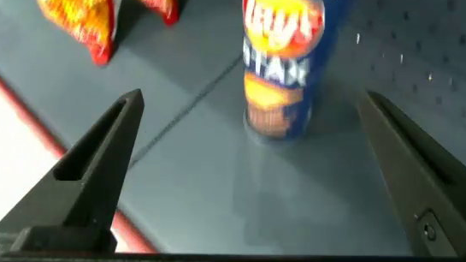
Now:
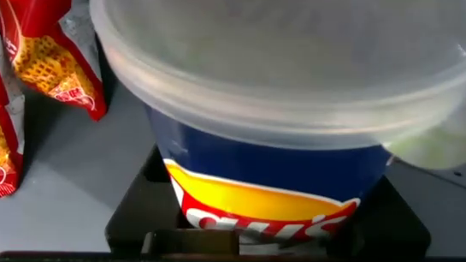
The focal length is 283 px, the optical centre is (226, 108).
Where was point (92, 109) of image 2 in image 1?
[168, 16]
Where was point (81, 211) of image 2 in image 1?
[156, 83]
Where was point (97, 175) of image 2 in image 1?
[168, 63]
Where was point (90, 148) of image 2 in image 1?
[163, 44]
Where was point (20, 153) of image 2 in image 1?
[113, 37]
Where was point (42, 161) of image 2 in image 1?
[126, 47]
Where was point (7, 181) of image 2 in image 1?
[103, 54]
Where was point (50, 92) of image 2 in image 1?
out of view
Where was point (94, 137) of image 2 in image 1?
[166, 38]
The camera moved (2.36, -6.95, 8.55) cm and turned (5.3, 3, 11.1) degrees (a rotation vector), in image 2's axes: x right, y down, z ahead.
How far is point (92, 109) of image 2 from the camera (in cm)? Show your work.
Match in image 1: (168, 16)
Lens distortion: small
Without the rotation = (168, 16) rotated by (-5.3, -3, -11.1) degrees = (140, 57)
Disparity in y = 57 − 109 = -52 px
Pixels from centre = 57 − 108 = -51 px
Depth = (focal length × move down − pixels from centre × move ahead) ÷ disparity = (283 × (-6.95) − (-51) × 8.55) ÷ (-52) = (-1966.85 − (-436.05)) ÷ (-52) = -1530.8 ÷ (-52) = 29.4 cm
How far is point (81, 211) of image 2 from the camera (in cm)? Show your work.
Match in image 1: (156, 83)
Lens distortion: small
Without the rotation = (156, 83) rotated by (-5.3, -3, -11.1) degrees = (139, 124)
Disparity in y = 124 − 211 = -87 px
Pixels from centre = 124 − 108 = 16 px
Depth = (focal length × move down − pixels from centre × move ahead) ÷ disparity = (283 × (-6.95) − 16 × 8.55) ÷ (-87) = (-1966.85 − 136.8) ÷ (-87) = -2103.65 ÷ (-87) = 24.2 cm
